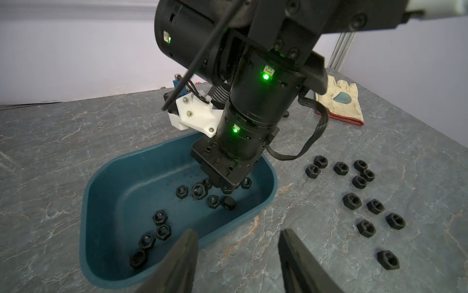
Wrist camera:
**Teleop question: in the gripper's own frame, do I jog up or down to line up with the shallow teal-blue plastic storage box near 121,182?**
down

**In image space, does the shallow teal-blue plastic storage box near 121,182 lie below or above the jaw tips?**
above

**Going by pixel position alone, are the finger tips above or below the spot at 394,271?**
above

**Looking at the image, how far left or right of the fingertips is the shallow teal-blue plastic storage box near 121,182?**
19 cm to the left

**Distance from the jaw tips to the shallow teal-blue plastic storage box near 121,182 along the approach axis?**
15 cm

